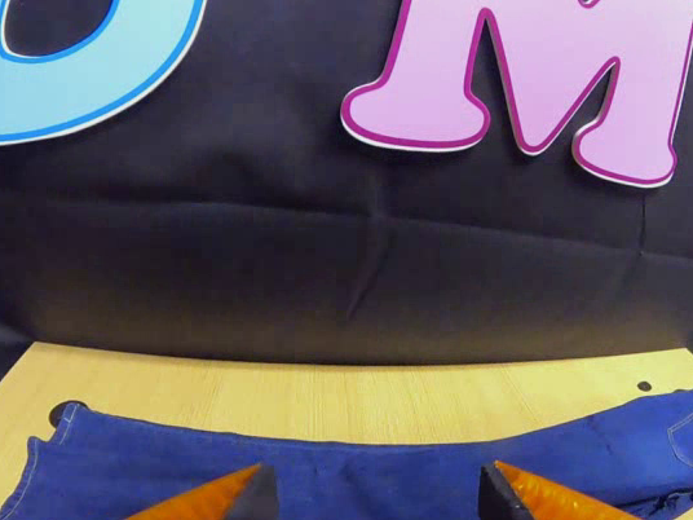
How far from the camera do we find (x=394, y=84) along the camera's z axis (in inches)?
11.14

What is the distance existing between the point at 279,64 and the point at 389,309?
303 millimetres

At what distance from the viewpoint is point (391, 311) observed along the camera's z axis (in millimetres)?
450

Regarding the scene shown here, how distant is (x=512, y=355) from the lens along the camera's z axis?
0.533m

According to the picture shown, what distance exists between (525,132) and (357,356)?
1.163 feet

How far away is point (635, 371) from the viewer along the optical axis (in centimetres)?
54.3

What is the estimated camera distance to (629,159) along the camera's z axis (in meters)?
0.327

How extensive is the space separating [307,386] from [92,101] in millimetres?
437

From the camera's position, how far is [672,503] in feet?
0.890

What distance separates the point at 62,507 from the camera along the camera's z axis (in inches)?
10.52

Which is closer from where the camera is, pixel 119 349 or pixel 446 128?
pixel 446 128

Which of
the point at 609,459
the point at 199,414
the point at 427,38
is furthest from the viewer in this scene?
the point at 199,414

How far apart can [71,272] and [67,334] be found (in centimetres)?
15.7

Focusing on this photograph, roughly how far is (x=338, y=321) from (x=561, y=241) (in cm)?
26.7

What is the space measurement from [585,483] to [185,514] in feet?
1.351

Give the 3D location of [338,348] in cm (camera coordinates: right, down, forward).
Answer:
(-1.1, 12.3, 49.6)

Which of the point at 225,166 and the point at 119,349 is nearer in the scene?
the point at 225,166

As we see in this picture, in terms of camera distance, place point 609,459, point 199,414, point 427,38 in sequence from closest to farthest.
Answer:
point 427,38, point 609,459, point 199,414

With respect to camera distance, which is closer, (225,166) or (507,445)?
(225,166)

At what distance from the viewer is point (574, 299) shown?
0.459m

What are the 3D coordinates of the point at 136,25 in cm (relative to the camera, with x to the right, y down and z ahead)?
(-16.0, -20.2, 23.3)

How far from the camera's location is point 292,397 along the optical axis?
1.594 ft

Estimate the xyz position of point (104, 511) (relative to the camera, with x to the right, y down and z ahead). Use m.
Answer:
(-0.244, 0.269, 0.279)
